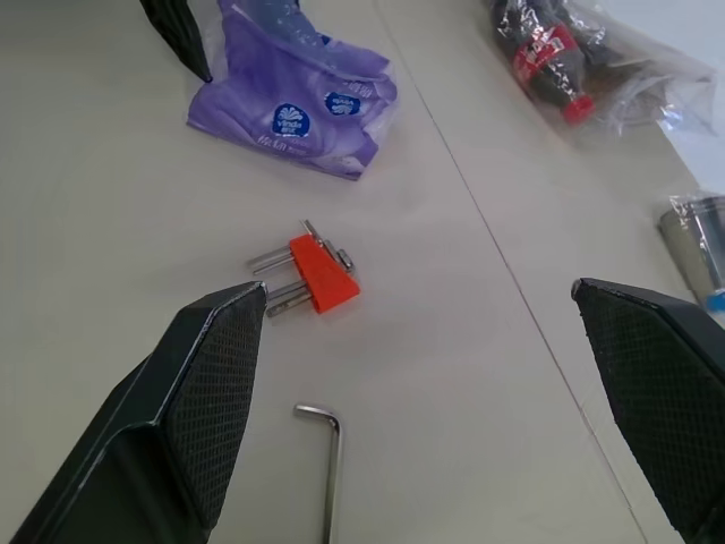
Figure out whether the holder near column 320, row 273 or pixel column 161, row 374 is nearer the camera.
pixel column 161, row 374
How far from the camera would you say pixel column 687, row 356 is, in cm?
~6.6 cm
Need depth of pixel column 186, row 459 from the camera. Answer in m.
~0.063 m
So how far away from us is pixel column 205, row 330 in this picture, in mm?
~72 mm
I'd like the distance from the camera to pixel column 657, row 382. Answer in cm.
~7.3 cm
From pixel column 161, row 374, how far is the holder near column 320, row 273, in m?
~0.202 m
